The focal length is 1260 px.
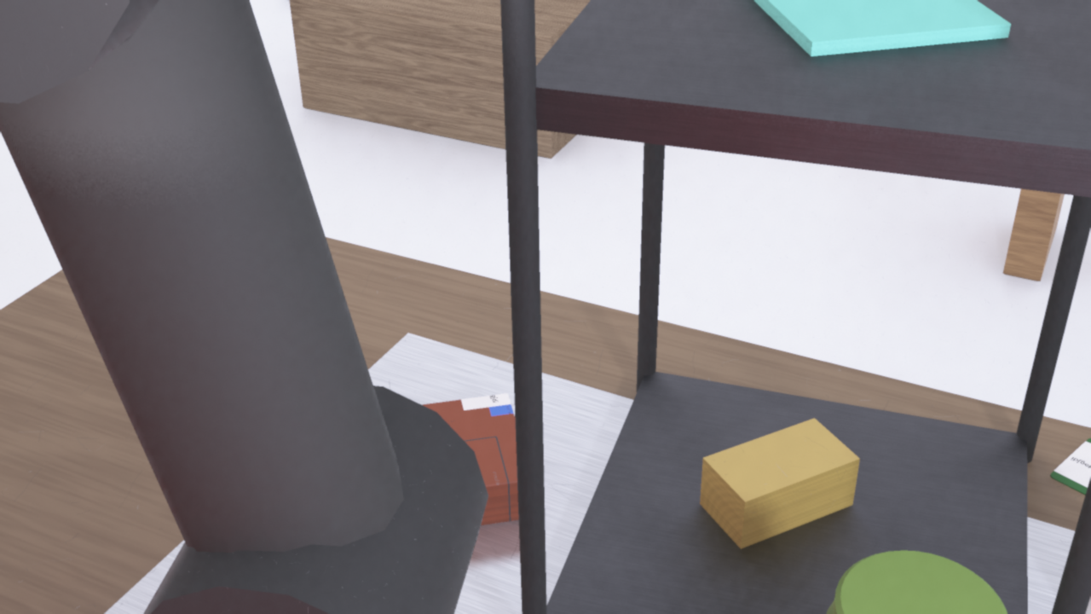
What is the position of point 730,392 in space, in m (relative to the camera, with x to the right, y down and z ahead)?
(0.120, 0.056, 0.819)

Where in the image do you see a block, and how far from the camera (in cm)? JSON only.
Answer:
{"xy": [778, 482], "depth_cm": 69.3}

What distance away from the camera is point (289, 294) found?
1.273 ft

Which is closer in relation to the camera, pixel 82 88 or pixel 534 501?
pixel 82 88

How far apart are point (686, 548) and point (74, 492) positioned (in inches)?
14.75

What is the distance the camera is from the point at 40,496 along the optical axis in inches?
30.36

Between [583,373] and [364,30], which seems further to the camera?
[364,30]

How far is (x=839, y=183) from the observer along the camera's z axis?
8.212ft

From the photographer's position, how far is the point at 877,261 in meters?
2.252

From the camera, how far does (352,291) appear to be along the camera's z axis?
964mm

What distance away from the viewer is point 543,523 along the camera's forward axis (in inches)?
23.77

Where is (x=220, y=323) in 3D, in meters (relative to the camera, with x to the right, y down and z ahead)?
(-0.097, 0.005, 0.377)

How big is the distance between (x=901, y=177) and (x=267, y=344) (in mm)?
2294

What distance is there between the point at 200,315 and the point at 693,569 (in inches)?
15.27

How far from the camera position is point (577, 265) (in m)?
2.255

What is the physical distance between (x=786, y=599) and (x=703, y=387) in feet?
0.621

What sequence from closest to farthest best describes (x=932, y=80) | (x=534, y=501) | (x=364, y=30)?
1. (x=932, y=80)
2. (x=534, y=501)
3. (x=364, y=30)

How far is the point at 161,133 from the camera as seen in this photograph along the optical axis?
0.347 meters
